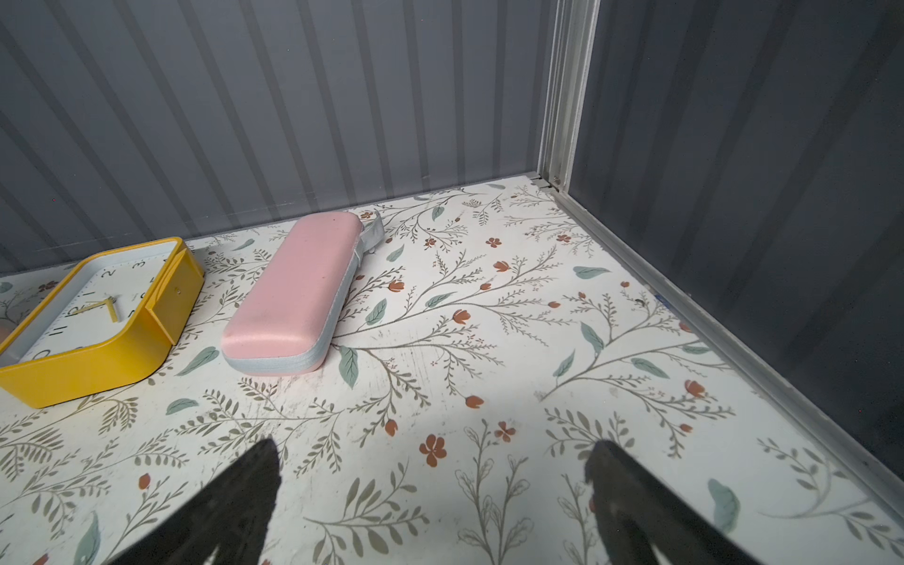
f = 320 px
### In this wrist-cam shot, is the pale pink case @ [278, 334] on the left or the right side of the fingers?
I'm going with left.

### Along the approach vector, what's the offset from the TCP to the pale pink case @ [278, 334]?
4.7 in from the fingertips.

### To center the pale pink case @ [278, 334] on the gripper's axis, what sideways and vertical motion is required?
It's 4.5 in to the left and 1.8 in down.

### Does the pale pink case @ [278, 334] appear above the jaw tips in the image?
Yes.

